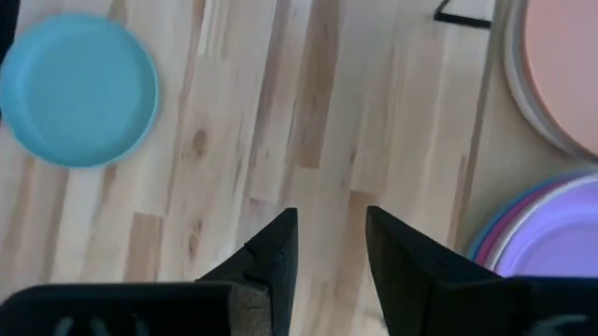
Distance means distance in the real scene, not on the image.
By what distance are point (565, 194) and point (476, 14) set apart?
0.954 ft

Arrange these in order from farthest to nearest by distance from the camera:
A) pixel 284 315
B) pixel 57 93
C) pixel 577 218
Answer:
1. pixel 57 93
2. pixel 577 218
3. pixel 284 315

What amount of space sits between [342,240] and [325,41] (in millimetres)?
255

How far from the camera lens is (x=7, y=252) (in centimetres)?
37.9

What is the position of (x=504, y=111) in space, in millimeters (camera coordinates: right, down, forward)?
(160, -46, 241)

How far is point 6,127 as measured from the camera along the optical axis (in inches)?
14.81

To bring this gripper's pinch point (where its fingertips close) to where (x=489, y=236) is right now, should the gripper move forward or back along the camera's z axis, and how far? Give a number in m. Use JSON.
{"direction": "forward", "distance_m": 0.100}

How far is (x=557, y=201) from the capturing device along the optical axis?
203mm

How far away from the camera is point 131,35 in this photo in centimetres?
36.9

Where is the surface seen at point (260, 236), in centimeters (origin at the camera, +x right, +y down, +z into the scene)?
(-1.2, 1.8, 8.0)

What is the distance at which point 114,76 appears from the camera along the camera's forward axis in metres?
0.38

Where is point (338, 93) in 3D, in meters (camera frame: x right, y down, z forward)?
(0.043, -0.095, 0.386)

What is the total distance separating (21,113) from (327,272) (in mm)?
431

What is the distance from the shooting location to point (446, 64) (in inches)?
15.29

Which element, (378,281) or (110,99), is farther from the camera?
(110,99)

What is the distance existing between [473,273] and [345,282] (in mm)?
348

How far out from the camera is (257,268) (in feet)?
0.21

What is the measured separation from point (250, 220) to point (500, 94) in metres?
0.29

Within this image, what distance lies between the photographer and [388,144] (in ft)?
1.27

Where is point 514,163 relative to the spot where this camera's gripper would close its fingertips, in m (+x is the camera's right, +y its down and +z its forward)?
(0.157, -0.022, 0.131)

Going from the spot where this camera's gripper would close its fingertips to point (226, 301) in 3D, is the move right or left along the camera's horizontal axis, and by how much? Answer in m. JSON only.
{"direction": "left", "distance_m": 0.020}

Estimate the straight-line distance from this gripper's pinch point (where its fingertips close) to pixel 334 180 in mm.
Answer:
279

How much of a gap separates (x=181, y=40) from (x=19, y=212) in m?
0.30

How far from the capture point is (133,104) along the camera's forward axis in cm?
37.9

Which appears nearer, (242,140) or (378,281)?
(378,281)

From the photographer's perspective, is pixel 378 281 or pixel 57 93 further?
pixel 57 93

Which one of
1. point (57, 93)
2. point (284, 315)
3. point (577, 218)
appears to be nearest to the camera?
point (284, 315)
